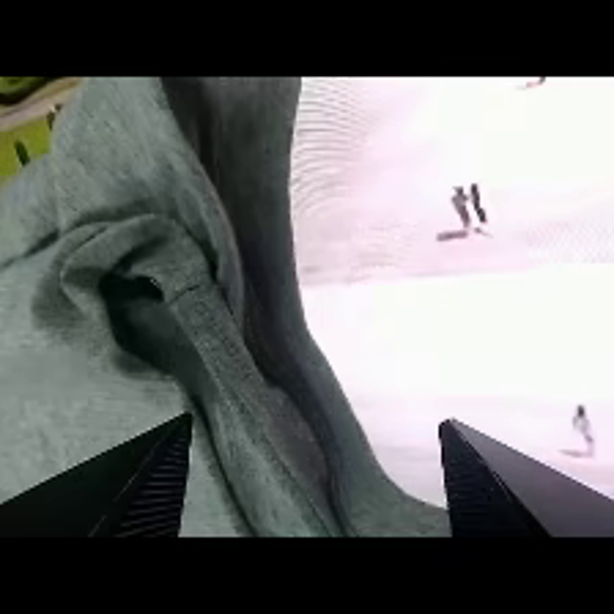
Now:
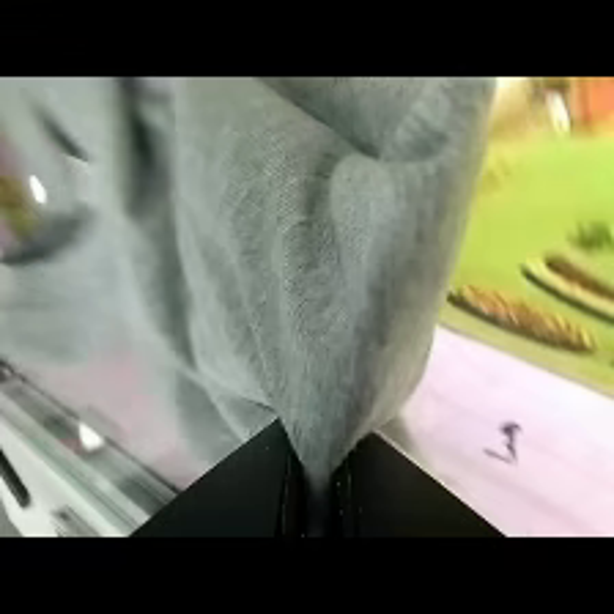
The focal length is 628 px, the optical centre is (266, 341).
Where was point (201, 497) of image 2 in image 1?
on the gripper
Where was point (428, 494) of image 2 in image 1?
on the gripper
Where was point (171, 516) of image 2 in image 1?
on the gripper
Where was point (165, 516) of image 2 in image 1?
on the gripper
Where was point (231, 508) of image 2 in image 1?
on the gripper
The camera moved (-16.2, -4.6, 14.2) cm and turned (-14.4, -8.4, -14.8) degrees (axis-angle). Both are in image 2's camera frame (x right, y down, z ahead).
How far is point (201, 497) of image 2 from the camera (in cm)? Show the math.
Match in image 1: it moves with the camera, so can't triangulate
Depth: about 11.5 cm
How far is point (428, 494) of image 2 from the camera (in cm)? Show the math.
Match in image 1: it moves with the camera, so can't triangulate
Depth: about 11.5 cm
